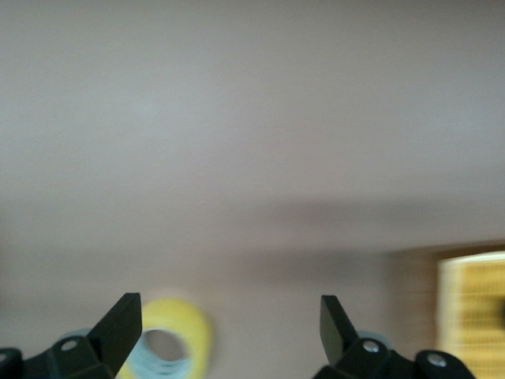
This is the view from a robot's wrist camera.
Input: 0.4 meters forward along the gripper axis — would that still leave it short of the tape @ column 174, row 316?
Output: No.
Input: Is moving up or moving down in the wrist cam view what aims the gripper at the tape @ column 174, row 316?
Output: Down.
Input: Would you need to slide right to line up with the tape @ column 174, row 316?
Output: No.
